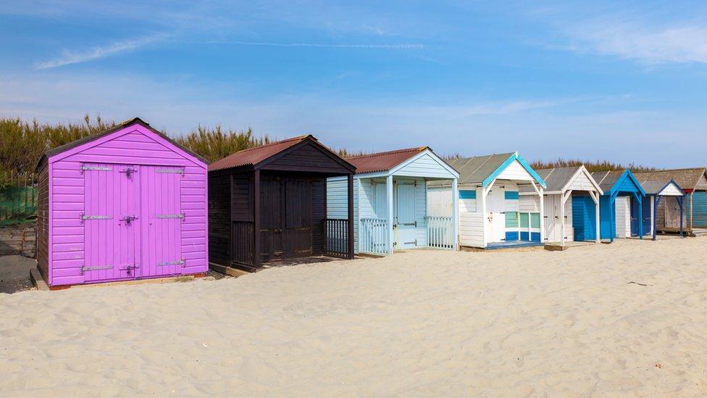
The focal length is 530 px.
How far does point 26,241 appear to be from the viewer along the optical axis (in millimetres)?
16672

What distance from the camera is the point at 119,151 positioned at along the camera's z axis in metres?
10.9

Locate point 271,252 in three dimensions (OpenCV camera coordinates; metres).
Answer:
(-2.16, 1.41, 13.90)

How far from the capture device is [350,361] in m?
6.04

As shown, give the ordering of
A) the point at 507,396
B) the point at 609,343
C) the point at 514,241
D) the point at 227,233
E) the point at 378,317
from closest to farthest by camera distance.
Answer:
1. the point at 507,396
2. the point at 609,343
3. the point at 378,317
4. the point at 227,233
5. the point at 514,241

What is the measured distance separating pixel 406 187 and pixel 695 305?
9677mm

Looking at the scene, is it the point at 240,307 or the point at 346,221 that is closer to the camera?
the point at 240,307

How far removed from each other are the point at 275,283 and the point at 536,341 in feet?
18.8

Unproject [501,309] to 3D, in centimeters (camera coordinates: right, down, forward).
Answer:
(233, 173, 832)

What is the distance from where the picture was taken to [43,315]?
706 centimetres

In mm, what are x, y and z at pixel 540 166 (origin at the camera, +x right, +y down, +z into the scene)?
(15230, -2651, 43094)

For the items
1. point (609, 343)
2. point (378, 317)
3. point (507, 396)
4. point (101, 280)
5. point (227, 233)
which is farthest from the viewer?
point (227, 233)

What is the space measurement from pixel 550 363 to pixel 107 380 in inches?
178

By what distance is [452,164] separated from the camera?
2027 centimetres

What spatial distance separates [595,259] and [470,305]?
25.2 ft

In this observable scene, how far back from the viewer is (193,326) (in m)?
7.16

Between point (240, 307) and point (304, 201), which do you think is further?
point (304, 201)

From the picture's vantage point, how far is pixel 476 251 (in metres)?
16.7

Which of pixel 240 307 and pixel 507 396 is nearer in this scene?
pixel 507 396

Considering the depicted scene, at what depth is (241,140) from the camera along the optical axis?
25547 mm

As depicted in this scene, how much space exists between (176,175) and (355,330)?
248 inches

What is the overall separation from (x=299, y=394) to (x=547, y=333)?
11.8ft

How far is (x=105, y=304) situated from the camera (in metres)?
7.91
